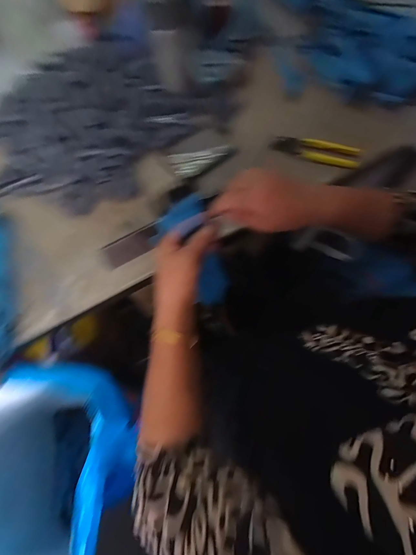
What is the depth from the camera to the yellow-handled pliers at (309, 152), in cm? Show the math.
Opposite edges: (271, 141), (360, 159)
Real size parallel to the image plane ≈ 17.4 cm
Size in the image = √((360 - 271)² + (159 - 141)²) = 91 px
Focal length ≈ 240 px
Distance = focal length · real size / size in the image = 240 · 17.4 / 91 = 45.9 cm
